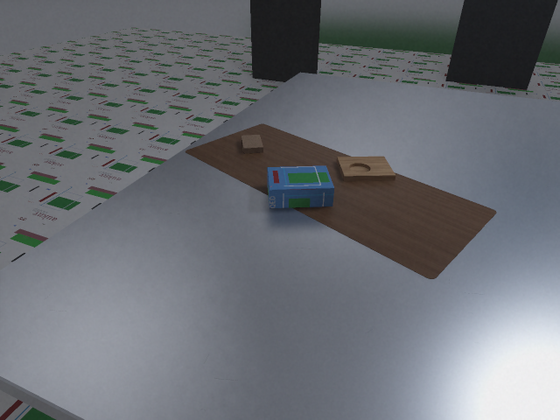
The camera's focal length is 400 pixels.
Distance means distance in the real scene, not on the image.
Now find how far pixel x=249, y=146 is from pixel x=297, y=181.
20.4 centimetres
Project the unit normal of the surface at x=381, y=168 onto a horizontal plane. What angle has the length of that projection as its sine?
0 degrees
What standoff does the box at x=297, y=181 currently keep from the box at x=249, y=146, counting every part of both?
13.1 centimetres
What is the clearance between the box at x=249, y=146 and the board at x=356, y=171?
14.8 centimetres
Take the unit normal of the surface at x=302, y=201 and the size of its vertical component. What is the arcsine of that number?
0 degrees
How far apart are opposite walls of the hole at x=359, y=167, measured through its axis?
3.9 centimetres
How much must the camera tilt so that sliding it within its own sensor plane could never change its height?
57 degrees
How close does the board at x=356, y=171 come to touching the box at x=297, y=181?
3.5 centimetres
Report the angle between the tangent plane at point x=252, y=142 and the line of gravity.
90 degrees
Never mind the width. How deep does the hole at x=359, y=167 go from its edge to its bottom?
0.7 centimetres
